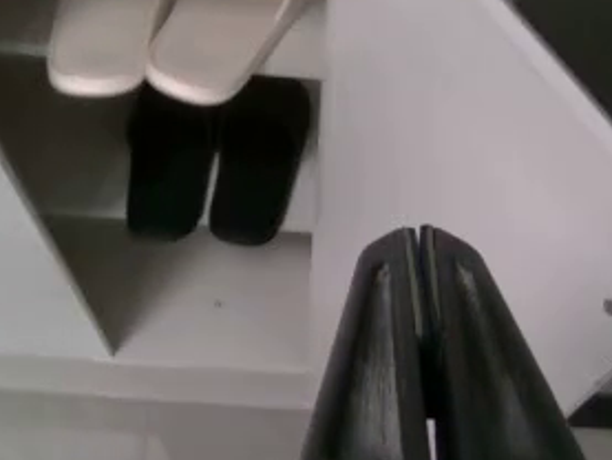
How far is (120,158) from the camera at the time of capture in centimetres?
82.3

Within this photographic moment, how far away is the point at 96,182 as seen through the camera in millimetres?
809

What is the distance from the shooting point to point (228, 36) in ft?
1.88

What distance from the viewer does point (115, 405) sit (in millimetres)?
1049

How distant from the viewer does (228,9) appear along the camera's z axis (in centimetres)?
58.3

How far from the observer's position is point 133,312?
980 mm

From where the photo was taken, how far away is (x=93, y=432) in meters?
1.03

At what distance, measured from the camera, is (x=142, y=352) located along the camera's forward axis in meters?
0.95

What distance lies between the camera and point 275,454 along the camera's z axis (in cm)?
101.4
